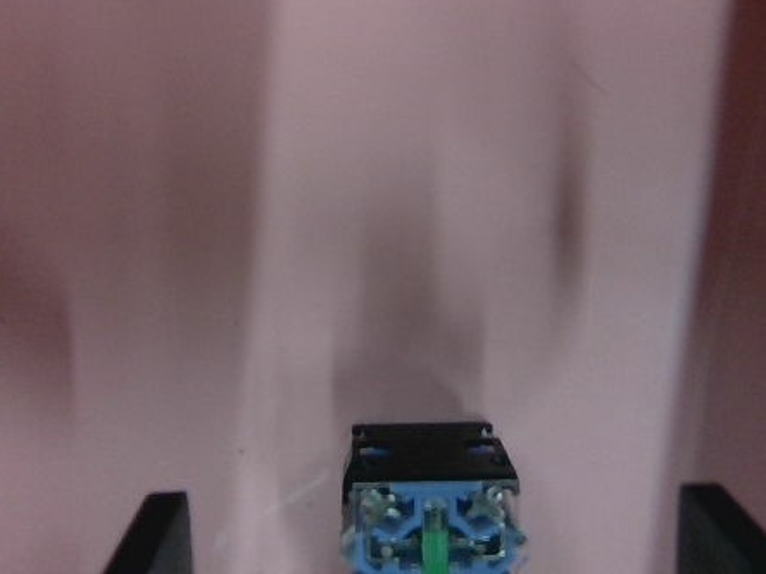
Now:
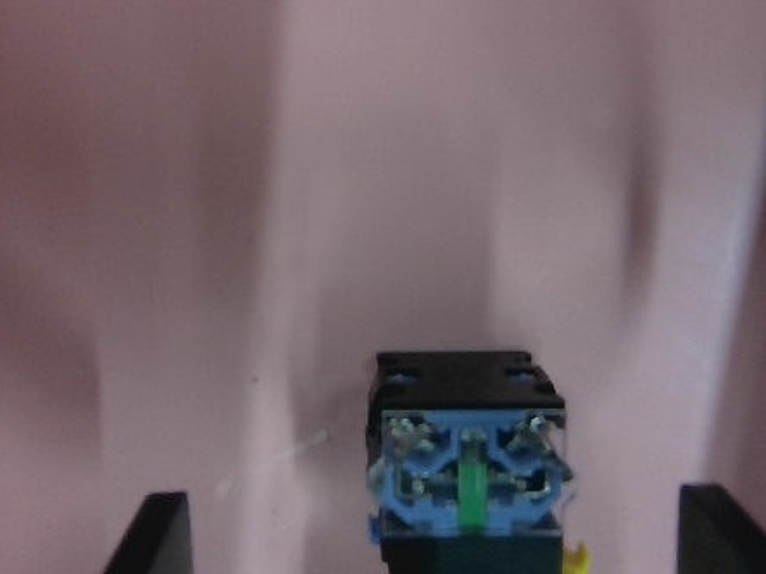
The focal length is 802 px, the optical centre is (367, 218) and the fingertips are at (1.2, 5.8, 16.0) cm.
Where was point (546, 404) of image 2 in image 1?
[500, 475]
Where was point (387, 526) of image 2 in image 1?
out of view
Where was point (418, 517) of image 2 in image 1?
out of view
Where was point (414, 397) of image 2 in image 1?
[381, 470]
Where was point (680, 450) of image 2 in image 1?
[631, 511]
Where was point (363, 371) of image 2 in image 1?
[340, 440]
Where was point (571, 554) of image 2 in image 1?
out of view
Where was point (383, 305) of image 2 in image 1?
[357, 380]
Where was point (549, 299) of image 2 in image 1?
[507, 374]
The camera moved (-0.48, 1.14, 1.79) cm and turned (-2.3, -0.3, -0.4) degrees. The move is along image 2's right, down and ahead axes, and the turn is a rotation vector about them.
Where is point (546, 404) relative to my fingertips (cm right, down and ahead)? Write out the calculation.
Match in image 1: (500, 475)
Lens distortion: small
Corrected for the turn = (500, 475) rotated by (2.3, 0.3, 0.4) degrees = (501, 441)
Disparity in x = 501 - 546 = -45 px
Pixels from centre = 501 - 367 = 134 px
Depth = (focal length * move right - pixels from centre * move ahead) / disparity = (802 * (-0.48) - 134 * 1.79) / (-45) = (-384.96 - 239.86) / (-45) = -624.82 / (-45) = 13.9 cm
Right of the camera = (x - centre x) * depth / focal length = (546 - 367) * 13.9 / 802 = 3.1 cm
Down from the camera = (y - centre y) * depth / focal length = (404 - 218) * 13.9 / 802 = 3.2 cm
Offset = (right, down, depth) - fingertips = (3.1, 3.2, 13.9) - (1.2, 5.8, 16.0) = (1.9, -2.6, -2.1) cm
Between the fingers? no
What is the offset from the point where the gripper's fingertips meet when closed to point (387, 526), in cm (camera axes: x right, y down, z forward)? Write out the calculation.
Match in image 1: out of view, so can't triangulate
Estimated depth: about 14.2 cm
Right of the camera = (x - centre x) * depth / focal length = (387 - 367) * 14.2 / 802 = 0.4 cm
Down from the camera = (y - centre y) * depth / focal length = (526 - 218) * 14.2 / 802 = 5.5 cm
Offset = (right, down, depth) - fingertips = (0.4, 5.5, 14.2) - (1.2, 5.8, 16.0) = (-0.8, -0.3, -1.8) cm
Between the fingers? yes
